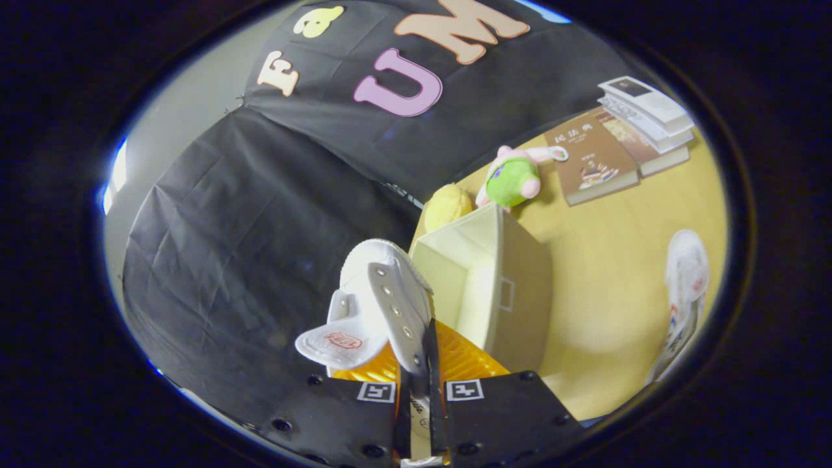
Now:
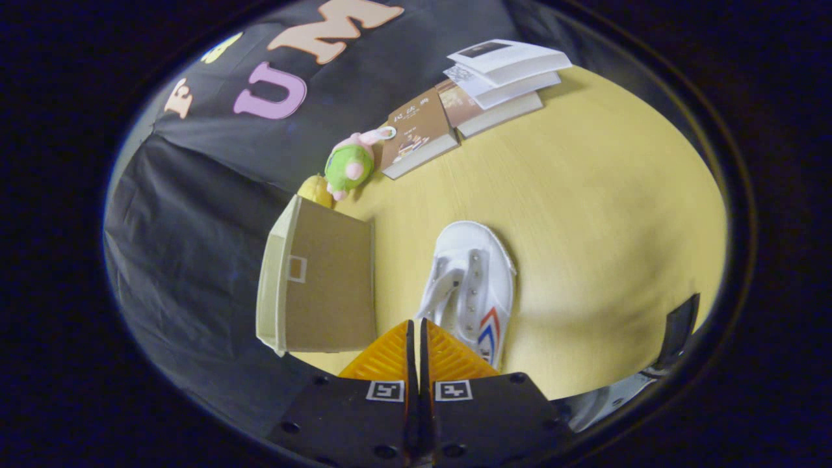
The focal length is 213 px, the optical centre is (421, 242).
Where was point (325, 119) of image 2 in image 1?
[461, 126]
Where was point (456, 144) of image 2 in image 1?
[637, 182]
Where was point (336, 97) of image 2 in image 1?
[475, 104]
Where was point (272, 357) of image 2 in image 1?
hidden
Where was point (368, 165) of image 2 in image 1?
[539, 184]
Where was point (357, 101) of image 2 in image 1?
[497, 114]
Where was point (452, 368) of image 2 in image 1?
on the gripper
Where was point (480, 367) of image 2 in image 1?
on the gripper
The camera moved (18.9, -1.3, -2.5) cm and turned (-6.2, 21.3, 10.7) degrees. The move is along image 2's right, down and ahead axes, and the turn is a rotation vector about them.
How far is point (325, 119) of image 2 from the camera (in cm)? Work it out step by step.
Match in image 1: (461, 126)
Lens distortion: too large to triangulate
Depth by eye ≈ 67.1 cm
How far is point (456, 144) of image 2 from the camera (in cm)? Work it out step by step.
Match in image 1: (637, 182)
Lens distortion: too large to triangulate
Depth by eye ≈ 34.0 cm
